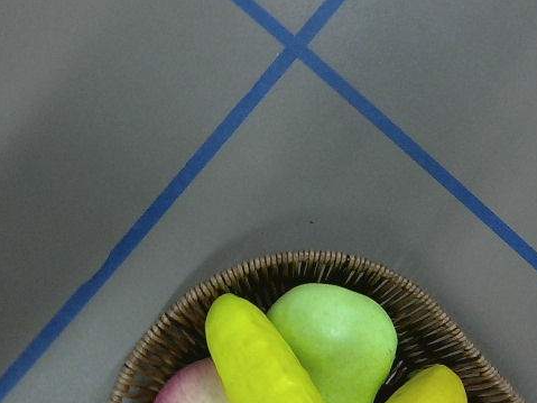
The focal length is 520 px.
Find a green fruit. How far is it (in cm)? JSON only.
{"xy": [338, 330], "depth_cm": 27.4}
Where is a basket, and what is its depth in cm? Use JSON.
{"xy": [429, 339], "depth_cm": 33.0}
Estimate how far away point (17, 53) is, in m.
0.31
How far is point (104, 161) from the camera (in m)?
0.32
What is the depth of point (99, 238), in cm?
32.2
